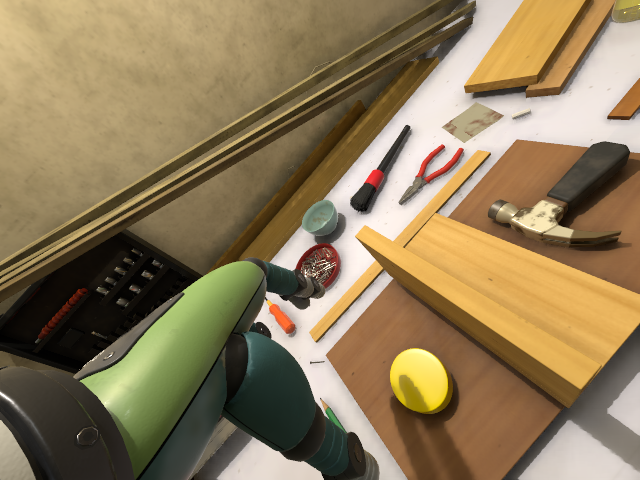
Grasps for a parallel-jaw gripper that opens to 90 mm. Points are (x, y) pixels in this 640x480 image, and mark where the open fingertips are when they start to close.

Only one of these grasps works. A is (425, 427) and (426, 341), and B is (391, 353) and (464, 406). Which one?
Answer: B

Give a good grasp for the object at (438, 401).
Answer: [[418, 344], [426, 423]]

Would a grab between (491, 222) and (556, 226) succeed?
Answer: No

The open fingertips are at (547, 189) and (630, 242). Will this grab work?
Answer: Yes

